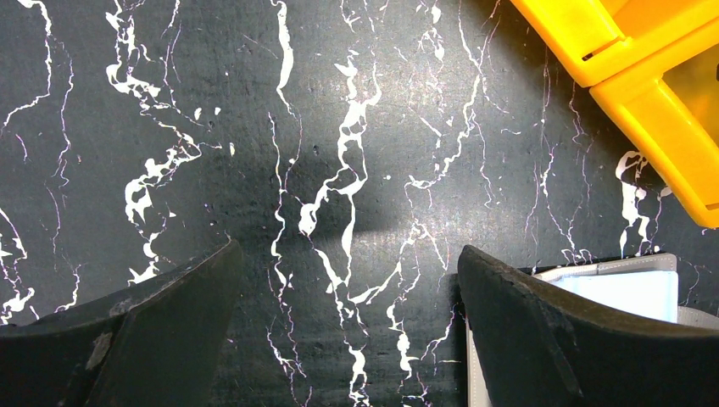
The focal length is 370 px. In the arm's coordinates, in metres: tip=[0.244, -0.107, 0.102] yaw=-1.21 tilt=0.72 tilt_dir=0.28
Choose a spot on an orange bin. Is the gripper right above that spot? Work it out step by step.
Orange bin: at (635, 47)
Where the gripper would land: (338, 212)
Gap right in the image ≈ 0.146 m
Gap up in the image ≈ 0.091 m
Image right, in the arm's axes = (cos(yaw), sin(yaw)) = (cos(-1.21), sin(-1.21)) = (0.353, -0.936)
Image up, in the arm's axes = (-sin(yaw), cos(yaw)) = (0.936, 0.353)
Move = gap right × image right + gap up × image up = 0.146 × (0.353, -0.936) + 0.091 × (0.936, 0.353) = (0.137, -0.105) m
Target = tip + move = (0.244, -0.107) + (0.137, -0.105) = (0.381, -0.212) m
Distance to move = √(0.137² + (-0.105)²) = 0.173 m
Lined up (within 0.02 m)? 0.173 ≥ 0.02, so no
